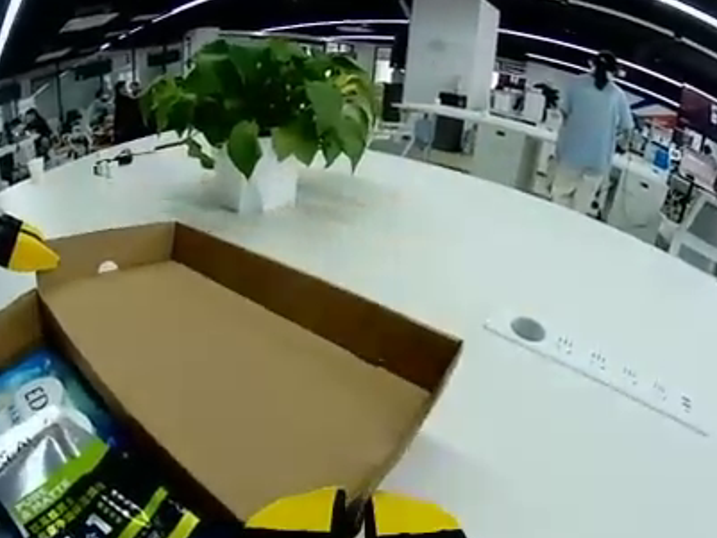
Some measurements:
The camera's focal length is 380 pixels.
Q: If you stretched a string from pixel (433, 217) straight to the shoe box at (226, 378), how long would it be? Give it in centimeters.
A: 50.0 cm
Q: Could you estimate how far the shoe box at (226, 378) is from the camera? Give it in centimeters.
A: 19.7 cm
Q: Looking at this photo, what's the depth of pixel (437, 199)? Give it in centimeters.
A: 71.4 cm
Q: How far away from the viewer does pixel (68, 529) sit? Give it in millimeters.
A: 105 mm
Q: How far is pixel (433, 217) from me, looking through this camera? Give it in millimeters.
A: 630 mm
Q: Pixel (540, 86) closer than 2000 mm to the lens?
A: No
